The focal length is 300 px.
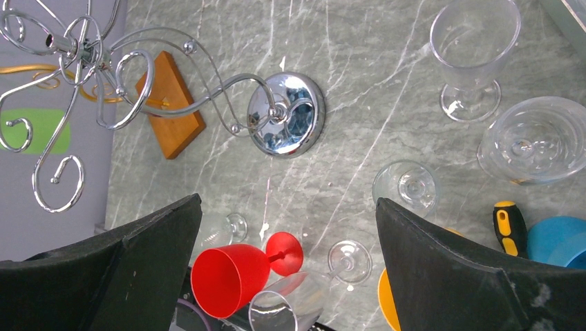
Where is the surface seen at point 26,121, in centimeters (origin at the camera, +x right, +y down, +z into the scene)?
(-24.2, -3.8, 26.4)

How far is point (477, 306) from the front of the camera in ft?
0.208

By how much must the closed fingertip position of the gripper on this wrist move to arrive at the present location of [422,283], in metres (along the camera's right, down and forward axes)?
(0.044, 0.018, -0.058)

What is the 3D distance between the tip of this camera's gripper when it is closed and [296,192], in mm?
357

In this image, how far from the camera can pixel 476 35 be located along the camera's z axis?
372 mm

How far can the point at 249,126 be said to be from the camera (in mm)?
534

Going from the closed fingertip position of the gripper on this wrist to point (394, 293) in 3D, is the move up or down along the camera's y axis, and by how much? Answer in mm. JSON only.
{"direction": "down", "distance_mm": 33}

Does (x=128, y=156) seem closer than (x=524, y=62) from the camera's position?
No

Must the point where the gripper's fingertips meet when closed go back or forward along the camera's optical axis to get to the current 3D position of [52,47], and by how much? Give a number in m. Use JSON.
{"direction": "forward", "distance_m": 0.071}

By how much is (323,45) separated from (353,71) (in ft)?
0.237

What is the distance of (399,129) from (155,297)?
1.279ft

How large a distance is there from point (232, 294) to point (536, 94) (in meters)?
0.454

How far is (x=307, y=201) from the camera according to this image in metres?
0.495

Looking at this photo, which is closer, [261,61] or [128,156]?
[261,61]

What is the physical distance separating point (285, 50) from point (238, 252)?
1.141ft

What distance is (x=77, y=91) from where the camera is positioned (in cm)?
24.3

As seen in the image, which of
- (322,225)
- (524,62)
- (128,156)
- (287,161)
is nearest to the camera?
(524,62)

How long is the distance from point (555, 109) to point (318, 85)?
335 mm

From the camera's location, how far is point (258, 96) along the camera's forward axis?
52.3cm

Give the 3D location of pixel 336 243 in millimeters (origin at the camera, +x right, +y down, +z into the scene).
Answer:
(59, 123, 468)

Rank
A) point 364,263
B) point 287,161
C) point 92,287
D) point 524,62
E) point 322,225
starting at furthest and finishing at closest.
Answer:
point 287,161 > point 322,225 > point 364,263 > point 524,62 > point 92,287

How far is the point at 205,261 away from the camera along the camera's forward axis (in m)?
0.393

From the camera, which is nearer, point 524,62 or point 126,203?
point 524,62

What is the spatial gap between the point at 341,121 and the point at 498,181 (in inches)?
8.90

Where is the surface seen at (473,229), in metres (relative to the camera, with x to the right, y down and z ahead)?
(0.222, 0.083, 0.379)

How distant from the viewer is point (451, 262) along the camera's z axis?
2.92 inches

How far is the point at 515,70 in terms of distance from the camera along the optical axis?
362 mm
